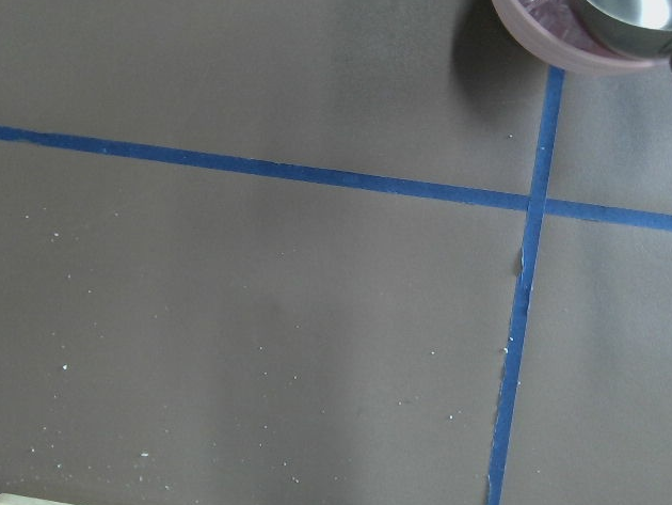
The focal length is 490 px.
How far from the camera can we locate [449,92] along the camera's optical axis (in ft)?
1.053

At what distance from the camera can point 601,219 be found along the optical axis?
316 mm

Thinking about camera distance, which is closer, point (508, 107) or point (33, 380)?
point (508, 107)

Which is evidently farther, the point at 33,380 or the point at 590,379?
the point at 33,380

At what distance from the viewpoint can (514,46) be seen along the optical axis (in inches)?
12.54

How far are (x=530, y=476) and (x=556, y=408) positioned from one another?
4.7cm

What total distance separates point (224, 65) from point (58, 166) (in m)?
0.133

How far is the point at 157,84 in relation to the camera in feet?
1.092

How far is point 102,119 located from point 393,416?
0.279 meters

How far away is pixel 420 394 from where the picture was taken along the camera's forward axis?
0.324 m

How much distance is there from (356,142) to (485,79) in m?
0.093

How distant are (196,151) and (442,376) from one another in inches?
8.70

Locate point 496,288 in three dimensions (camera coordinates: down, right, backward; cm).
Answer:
(2.4, 10.4, -32.0)

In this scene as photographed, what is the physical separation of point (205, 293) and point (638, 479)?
0.307 metres

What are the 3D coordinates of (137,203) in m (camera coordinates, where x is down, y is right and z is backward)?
(-0.033, -0.135, -0.334)

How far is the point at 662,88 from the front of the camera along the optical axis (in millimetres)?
313

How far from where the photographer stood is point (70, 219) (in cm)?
33.7

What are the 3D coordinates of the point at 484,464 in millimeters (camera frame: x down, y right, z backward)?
(138, 97, -321)

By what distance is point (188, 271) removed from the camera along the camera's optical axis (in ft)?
1.092

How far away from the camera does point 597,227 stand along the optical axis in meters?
0.316
